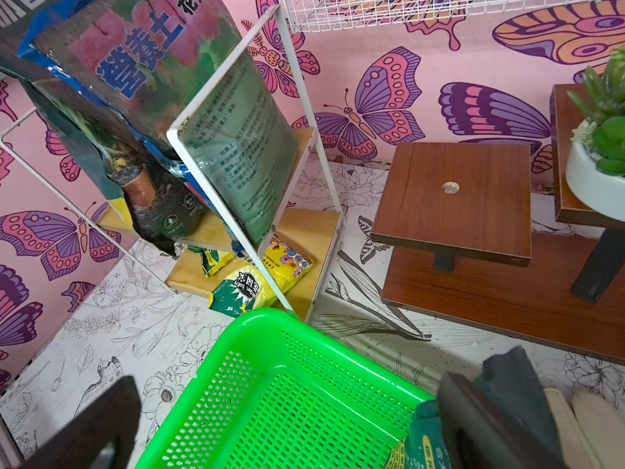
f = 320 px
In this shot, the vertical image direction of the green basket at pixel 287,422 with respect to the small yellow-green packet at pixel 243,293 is down.
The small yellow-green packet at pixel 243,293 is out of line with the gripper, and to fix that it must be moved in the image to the right.
